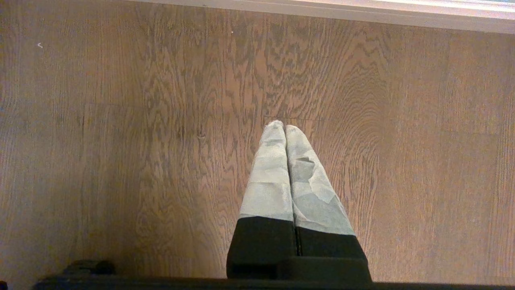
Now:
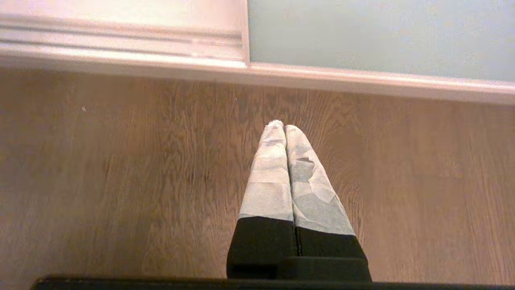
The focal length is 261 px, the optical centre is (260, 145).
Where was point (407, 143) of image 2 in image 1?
[441, 91]
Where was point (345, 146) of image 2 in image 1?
[365, 94]
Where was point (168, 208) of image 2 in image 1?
[158, 166]
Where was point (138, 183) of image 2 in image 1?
[120, 138]
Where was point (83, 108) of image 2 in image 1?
[40, 44]
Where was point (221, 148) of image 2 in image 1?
[215, 96]
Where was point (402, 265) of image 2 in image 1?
[412, 226]
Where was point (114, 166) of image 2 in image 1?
[90, 119]
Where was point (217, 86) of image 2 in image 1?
[207, 13]
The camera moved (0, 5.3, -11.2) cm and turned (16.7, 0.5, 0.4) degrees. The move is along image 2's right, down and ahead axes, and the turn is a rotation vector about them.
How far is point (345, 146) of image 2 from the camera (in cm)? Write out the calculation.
Match in image 1: (365, 94)
Lens distortion: small
Without the rotation = (365, 94) rotated by (-16.7, -0.5, -0.4) degrees = (361, 170)
Parallax in y = 170 - 146 = 24 px
Pixels from centre = 170 - 145 = 25 px
Depth = (focal length * move down - pixels from centre * move ahead) / parallax = (261 * 5.3 - 25 * (-11.2)) / 24 = (1383.3 - (-280)) / 24 = 1663.3 / 24 = 69.3 cm
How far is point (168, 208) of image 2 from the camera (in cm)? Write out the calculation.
Match in image 1: (158, 166)
Lens distortion: small
Without the rotation = (158, 166) rotated by (-16.7, -0.5, -0.4) degrees = (148, 248)
Parallax in y = 248 - 208 = 40 px
Pixels from centre = 248 - 145 = 103 px
Depth = (focal length * move down - pixels from centre * move ahead) / parallax = (261 * 5.3 - 103 * (-11.2)) / 40 = (1383.3 - (-1153.6)) / 40 = 2536.9 / 40 = 63.4 cm
